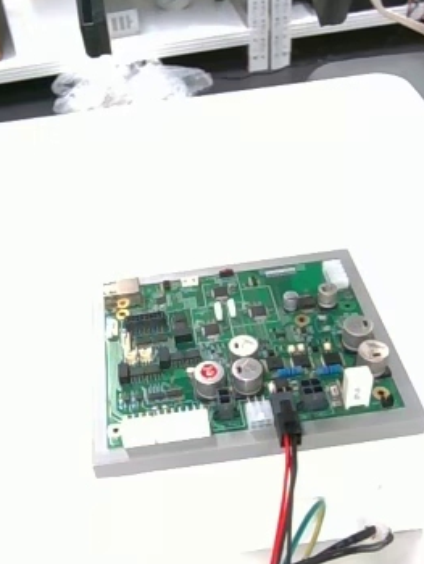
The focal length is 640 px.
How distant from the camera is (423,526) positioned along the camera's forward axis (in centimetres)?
47.0

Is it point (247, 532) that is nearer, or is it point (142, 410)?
point (142, 410)

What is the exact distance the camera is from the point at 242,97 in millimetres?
1035

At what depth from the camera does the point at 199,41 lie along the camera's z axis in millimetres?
2501

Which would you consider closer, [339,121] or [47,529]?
[47,529]

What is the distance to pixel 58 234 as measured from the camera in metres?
0.773

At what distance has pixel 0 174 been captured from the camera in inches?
35.17

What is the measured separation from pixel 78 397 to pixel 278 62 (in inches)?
87.98

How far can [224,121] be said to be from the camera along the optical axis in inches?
38.37

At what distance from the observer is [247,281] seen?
0.469m

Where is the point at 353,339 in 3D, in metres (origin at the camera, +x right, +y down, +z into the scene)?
(0.090, 0.037, 0.405)

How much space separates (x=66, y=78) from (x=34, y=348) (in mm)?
1917

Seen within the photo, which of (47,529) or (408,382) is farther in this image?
(47,529)

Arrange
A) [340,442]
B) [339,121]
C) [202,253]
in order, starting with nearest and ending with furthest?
[340,442] → [202,253] → [339,121]

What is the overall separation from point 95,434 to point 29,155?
652 millimetres

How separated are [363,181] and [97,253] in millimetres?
349

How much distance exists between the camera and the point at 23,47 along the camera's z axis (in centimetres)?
232.5

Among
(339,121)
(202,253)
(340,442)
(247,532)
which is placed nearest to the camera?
(340,442)

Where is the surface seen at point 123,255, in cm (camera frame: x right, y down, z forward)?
(-10.3, -3.0, 73.6)

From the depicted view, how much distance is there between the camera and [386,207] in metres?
0.782

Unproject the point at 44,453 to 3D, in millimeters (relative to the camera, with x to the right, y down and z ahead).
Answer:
(-147, 151, 538)

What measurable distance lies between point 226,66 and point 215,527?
7.677 feet

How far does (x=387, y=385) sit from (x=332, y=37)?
2498 mm
